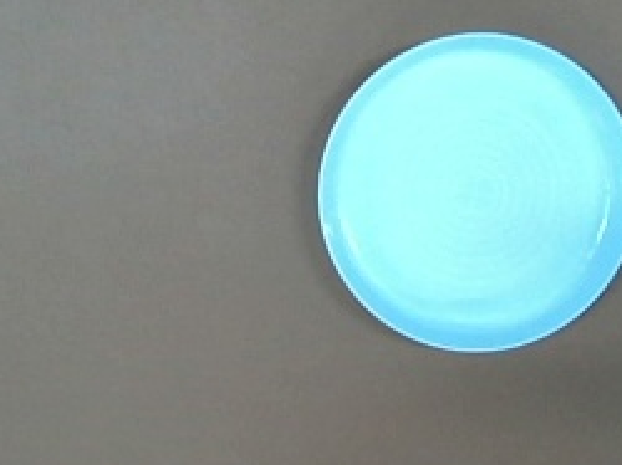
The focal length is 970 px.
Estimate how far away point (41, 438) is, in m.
0.606
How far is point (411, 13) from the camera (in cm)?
56.5
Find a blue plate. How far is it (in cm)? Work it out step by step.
Position in the image: (478, 165)
Opposite edges: (365, 305), (590, 80)
Size in pixels = √((590 - 365)² + (305 - 80)²) = 318 px
True size ≈ 18.5 cm
Distance from the camera = focal length × true size / size in pixels = 970 × 18.5 / 318 = 56.4 cm
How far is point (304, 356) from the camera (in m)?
0.595
